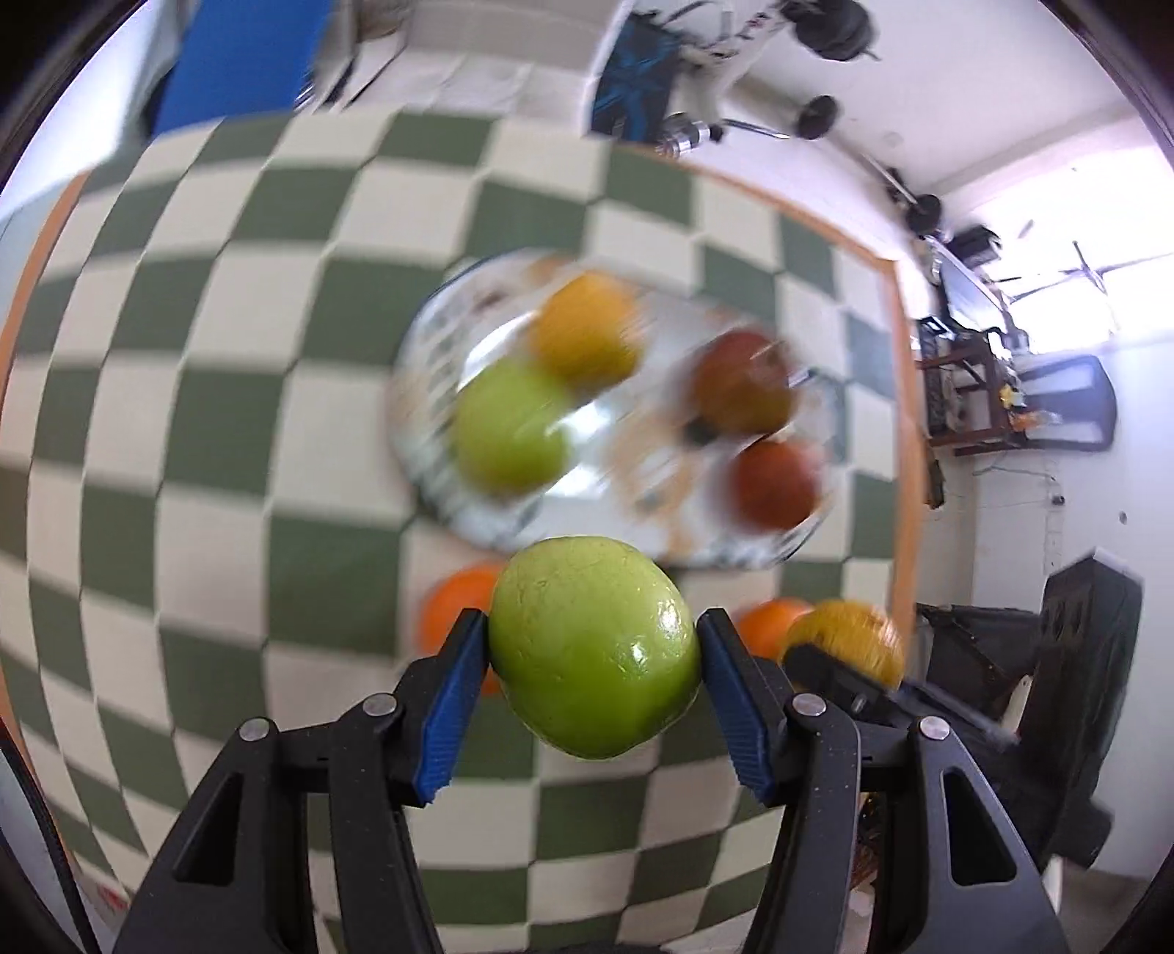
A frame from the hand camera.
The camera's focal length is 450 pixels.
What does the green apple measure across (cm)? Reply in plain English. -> Roughly 5.1 cm.
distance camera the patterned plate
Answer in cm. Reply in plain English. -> Looks like 21.0 cm.
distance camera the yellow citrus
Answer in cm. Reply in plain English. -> Depth: 19.0 cm.
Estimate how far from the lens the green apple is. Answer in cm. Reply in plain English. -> It's about 9.5 cm away.
